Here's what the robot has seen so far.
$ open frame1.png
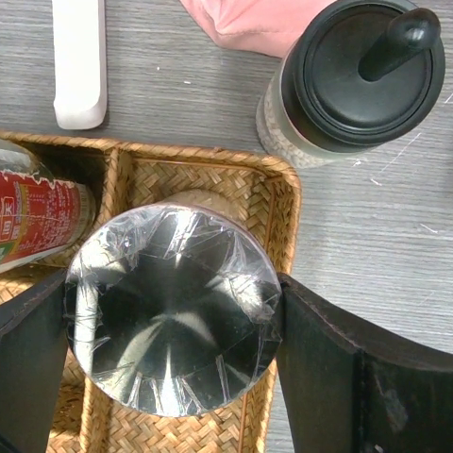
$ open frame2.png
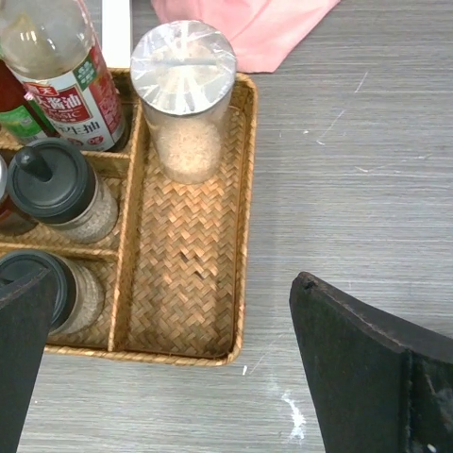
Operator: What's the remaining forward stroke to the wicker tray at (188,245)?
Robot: I'd say 160 mm.
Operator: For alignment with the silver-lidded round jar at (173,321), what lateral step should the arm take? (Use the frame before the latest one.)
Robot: Estimate: 2 mm right.
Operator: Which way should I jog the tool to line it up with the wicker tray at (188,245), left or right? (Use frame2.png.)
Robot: My answer: right.
